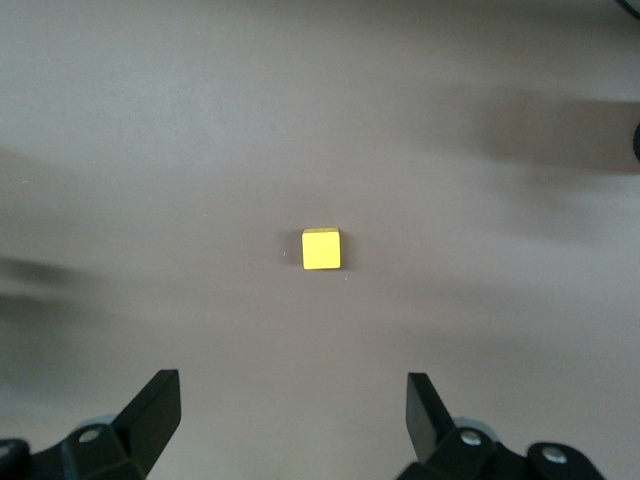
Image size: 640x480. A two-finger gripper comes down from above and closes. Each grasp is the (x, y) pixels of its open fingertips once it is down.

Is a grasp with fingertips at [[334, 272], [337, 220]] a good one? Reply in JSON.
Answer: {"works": true}

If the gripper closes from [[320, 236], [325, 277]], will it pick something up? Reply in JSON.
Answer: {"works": false, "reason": "finger_hits_object"}

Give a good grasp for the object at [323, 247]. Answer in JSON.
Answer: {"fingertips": [[298, 246], [346, 246]]}

